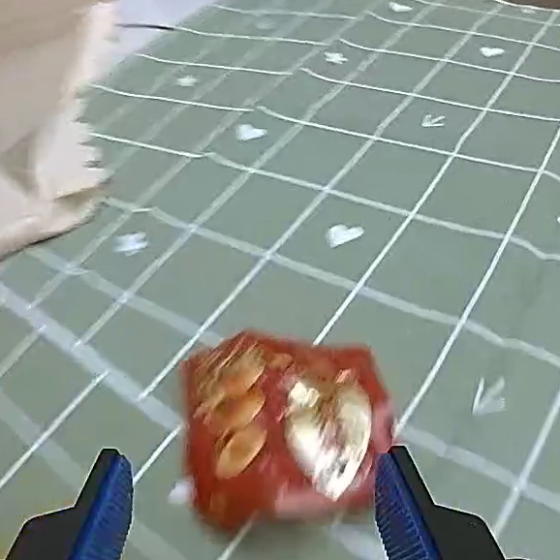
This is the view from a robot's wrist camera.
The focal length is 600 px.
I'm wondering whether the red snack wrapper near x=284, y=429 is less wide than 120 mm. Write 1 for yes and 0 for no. 1
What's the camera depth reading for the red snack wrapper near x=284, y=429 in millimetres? 184
